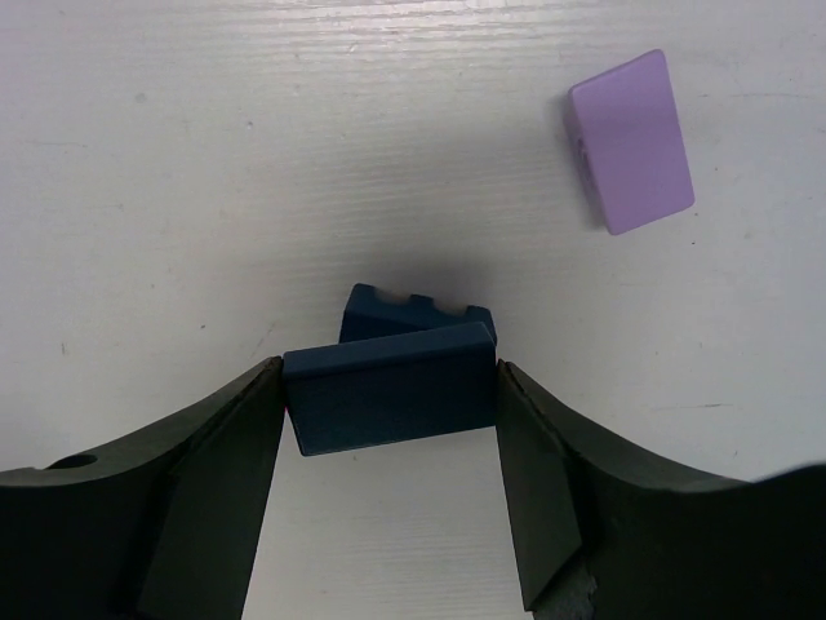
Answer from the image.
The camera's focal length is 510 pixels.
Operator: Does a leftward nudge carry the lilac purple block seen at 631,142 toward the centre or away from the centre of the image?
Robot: toward the centre
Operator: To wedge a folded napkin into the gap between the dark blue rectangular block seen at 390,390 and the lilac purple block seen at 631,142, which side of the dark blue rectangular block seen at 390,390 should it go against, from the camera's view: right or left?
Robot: right
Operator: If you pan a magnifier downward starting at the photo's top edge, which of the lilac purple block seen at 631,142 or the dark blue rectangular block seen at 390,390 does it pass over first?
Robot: the lilac purple block
